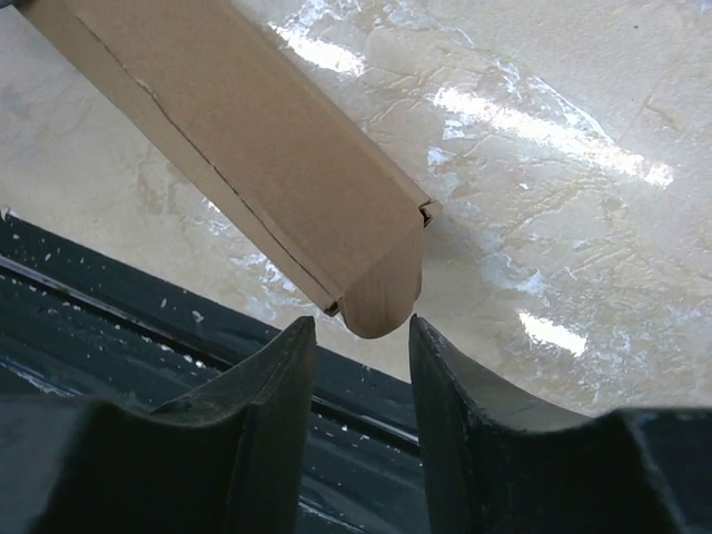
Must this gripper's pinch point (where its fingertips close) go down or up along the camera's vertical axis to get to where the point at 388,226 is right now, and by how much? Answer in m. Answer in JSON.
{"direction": "up", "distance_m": 0.033}

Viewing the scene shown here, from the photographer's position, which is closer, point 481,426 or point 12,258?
point 481,426

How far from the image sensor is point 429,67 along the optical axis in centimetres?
21.8

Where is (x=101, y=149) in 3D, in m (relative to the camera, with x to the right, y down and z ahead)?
(-0.159, -0.075, 0.262)

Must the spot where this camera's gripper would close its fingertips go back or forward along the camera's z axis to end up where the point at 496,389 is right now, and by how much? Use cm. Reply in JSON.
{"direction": "back", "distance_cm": 6.5}

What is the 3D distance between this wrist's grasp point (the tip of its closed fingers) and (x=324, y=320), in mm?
109

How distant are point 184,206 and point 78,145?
78 mm

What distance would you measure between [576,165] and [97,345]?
30.8 centimetres

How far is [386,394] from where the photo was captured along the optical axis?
0.849 feet

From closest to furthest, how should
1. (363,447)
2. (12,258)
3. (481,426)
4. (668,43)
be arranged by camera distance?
(481,426) → (668,43) → (363,447) → (12,258)

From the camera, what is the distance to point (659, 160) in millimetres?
206

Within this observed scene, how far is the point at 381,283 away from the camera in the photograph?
0.145m

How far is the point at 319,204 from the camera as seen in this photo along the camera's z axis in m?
0.142

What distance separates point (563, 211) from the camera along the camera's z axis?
219 millimetres

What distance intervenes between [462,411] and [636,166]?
0.192 metres

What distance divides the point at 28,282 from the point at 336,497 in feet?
0.818

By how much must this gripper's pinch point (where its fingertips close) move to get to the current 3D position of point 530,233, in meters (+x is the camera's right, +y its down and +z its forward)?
(0.086, -0.039, 0.075)

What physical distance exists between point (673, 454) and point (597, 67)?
0.223 m

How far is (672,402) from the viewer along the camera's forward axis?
0.743ft

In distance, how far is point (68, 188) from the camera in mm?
272

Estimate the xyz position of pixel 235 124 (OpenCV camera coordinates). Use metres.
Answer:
(-0.042, -0.049, 0.142)

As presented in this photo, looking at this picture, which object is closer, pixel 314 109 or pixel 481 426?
pixel 481 426

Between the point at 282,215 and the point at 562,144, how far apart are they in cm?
15.0

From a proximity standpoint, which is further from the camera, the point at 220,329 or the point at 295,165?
the point at 220,329

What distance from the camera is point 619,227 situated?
21.5cm

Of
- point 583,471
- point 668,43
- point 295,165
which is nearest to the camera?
point 583,471

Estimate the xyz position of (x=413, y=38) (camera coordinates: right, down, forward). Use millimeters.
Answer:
(24, -117, 217)
